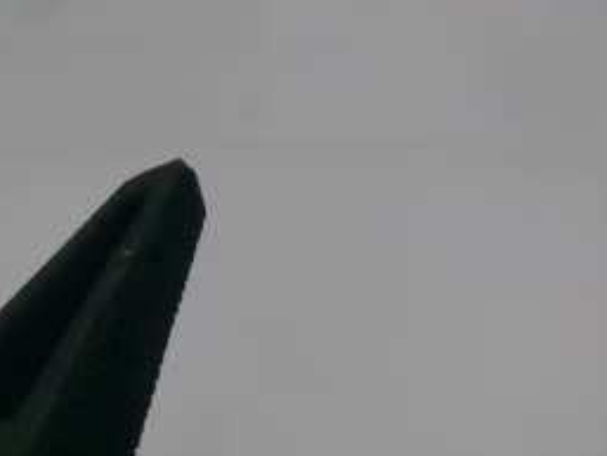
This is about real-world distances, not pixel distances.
**Question:** How far is the spot at pixel <494, 171> to the spot at pixel <341, 239>?
**Answer:** 8.0 centimeters

**Question:** Does the spot at pixel <341, 239> appear deeper in the image than the spot at pixel <334, 121>? Answer yes or no.
**Answer:** no

**Question:** How much farther off is the spot at pixel <468, 12> than the spot at pixel <494, 171>?
**Answer:** 9.6 centimeters

**Question:** Could you work out the distance between the spot at pixel <397, 69> and the spot at pixel <490, 107>?
**Answer:** 5.4 centimeters

